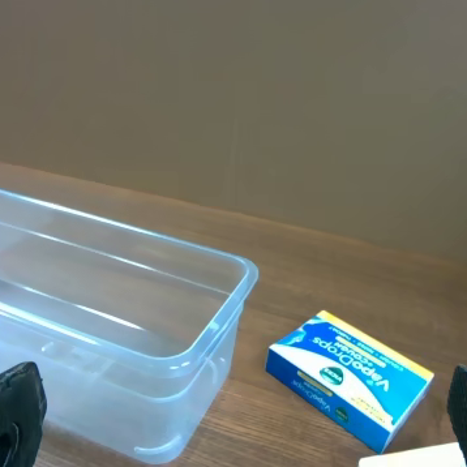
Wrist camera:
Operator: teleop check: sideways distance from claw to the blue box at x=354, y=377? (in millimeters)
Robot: right 74
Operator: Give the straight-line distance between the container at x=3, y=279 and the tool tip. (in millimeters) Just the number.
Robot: 421
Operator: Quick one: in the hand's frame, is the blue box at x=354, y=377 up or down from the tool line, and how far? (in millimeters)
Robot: down 170
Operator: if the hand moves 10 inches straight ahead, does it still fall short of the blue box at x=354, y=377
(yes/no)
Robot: No
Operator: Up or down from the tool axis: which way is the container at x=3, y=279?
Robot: down
